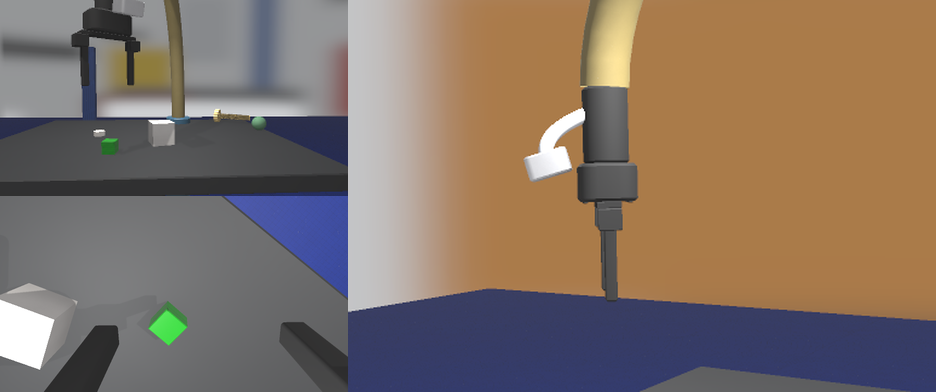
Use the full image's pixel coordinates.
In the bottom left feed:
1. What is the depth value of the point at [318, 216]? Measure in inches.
32.0 in.
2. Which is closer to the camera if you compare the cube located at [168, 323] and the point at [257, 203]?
I'd say the cube located at [168, 323].
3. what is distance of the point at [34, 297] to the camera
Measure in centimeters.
Depth: 24.0 cm.
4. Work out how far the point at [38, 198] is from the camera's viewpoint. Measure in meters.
Roughly 0.240 m.
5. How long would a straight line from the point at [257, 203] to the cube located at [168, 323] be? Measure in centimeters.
Somewhere around 69.7 cm.
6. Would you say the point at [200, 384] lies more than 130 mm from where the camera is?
Yes
